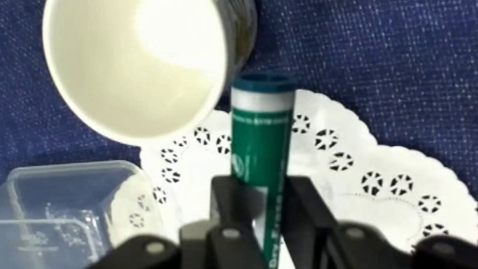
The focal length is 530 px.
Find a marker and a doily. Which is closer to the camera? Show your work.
Marker: pixel (264, 90), depth ≈ 14.6 cm
Doily: pixel (386, 186), depth ≈ 30.4 cm
Comparison: 14.6 < 30.4
Answer: marker
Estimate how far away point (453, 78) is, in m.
0.273
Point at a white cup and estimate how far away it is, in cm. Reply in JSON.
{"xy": [150, 6], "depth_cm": 30.9}
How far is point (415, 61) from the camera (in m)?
0.277
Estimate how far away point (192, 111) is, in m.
0.253
